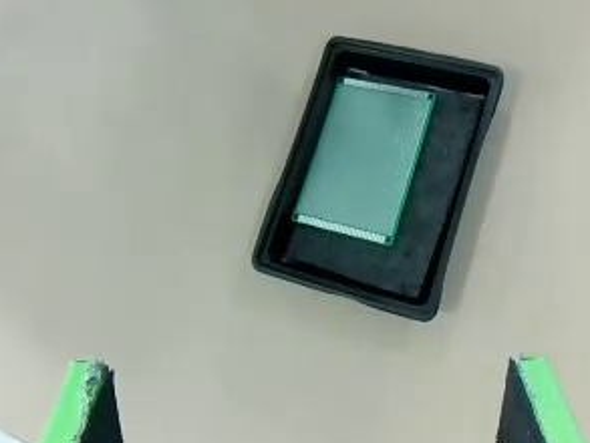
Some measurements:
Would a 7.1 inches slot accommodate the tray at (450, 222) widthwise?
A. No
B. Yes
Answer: B
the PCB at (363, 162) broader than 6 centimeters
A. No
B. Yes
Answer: B
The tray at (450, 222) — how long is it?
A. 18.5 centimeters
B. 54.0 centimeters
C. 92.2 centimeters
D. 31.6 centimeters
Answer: A
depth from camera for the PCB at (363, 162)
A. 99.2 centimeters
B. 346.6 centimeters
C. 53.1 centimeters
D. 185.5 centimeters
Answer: C
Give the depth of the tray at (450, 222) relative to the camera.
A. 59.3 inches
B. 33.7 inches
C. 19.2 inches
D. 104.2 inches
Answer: C
